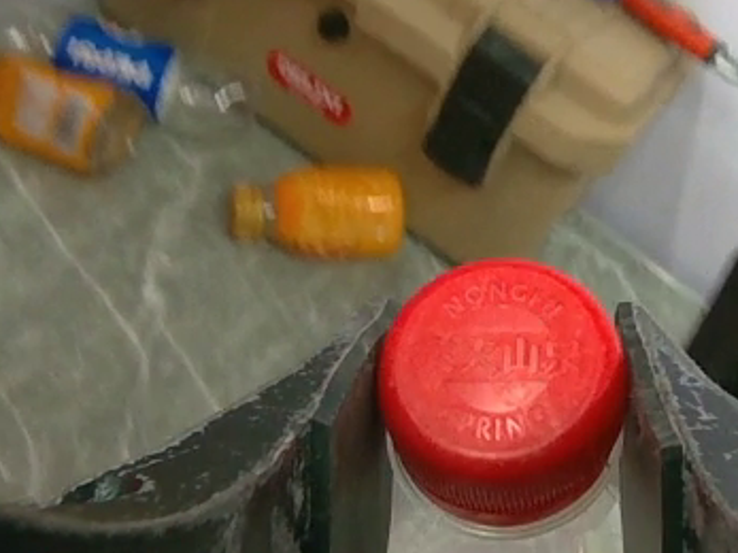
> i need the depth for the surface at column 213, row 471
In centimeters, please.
8.6
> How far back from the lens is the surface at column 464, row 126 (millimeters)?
619
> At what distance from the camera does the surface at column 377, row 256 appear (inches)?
27.2
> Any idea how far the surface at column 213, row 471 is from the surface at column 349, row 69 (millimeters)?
614
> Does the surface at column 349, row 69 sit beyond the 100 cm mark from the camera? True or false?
False
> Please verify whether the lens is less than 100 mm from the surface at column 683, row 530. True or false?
True
